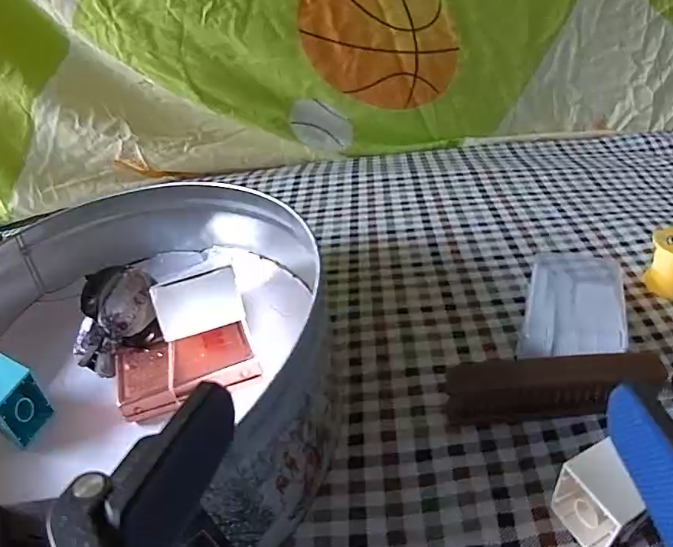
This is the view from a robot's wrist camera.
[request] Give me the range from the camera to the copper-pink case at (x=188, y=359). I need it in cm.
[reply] It's 21.9 cm away.
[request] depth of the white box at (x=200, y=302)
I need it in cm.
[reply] Approximately 20.9 cm.
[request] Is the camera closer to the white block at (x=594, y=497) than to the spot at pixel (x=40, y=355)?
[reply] yep
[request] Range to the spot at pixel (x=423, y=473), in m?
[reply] Estimated at 0.175 m.
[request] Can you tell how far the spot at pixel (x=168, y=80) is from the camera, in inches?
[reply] Its depth is about 16.7 in.
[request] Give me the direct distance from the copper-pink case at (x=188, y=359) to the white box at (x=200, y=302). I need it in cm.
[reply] Around 3.1 cm.
